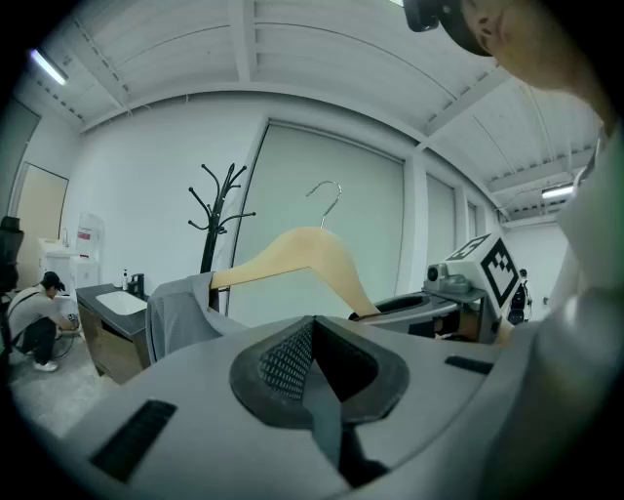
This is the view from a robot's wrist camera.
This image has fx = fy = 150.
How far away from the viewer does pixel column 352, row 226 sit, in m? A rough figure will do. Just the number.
1.32
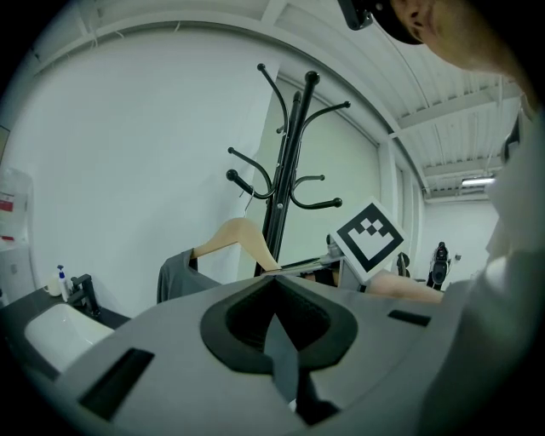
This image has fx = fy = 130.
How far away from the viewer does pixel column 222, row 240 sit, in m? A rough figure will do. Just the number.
0.24
